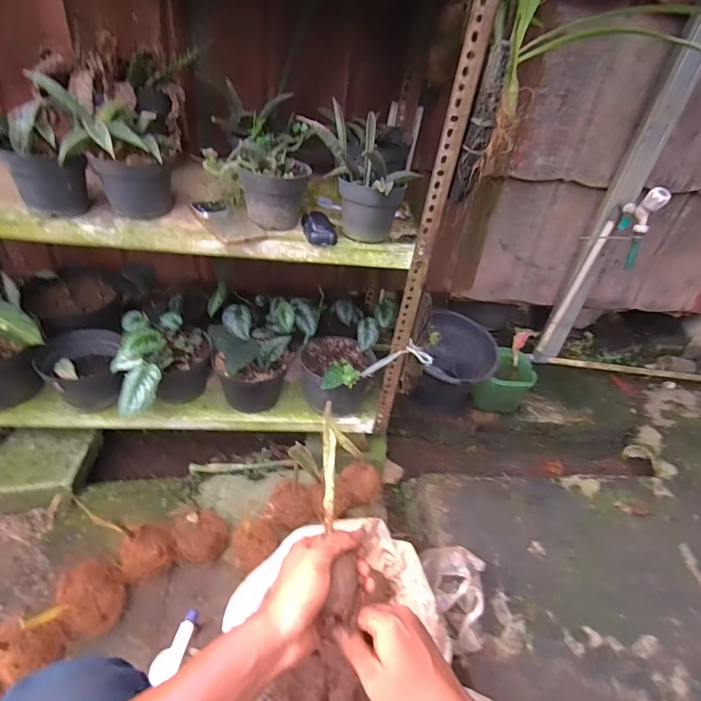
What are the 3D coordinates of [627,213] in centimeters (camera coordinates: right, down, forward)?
(73.4, -36.2, 110.8)

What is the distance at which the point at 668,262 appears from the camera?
1.325 metres

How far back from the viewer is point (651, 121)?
1.036m

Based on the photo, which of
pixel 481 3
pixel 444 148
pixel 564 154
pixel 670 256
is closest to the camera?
pixel 481 3

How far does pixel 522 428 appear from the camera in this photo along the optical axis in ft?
4.567

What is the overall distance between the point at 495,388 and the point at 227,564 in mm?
843

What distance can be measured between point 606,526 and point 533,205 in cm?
88.9

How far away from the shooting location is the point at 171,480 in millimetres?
1010

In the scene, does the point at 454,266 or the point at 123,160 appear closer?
the point at 123,160

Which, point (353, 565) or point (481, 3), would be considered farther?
point (481, 3)

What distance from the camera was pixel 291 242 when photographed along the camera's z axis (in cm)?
71.5

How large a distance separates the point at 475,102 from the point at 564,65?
65.7cm

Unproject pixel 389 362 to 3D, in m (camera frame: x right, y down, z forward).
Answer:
(0.081, 0.025, 0.882)

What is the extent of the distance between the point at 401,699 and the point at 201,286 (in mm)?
1037

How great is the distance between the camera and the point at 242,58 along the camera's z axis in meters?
1.006

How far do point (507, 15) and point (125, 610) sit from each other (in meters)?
1.120

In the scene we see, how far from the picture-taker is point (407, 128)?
949 mm

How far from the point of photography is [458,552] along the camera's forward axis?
0.913 metres

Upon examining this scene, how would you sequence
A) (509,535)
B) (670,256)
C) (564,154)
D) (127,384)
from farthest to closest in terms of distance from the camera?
(670,256), (564,154), (509,535), (127,384)

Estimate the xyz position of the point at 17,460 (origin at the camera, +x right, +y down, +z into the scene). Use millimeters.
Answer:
(-739, 244, 929)

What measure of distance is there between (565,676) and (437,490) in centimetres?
42.4

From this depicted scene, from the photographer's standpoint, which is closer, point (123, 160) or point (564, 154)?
point (123, 160)

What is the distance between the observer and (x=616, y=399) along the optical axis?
4.425 ft
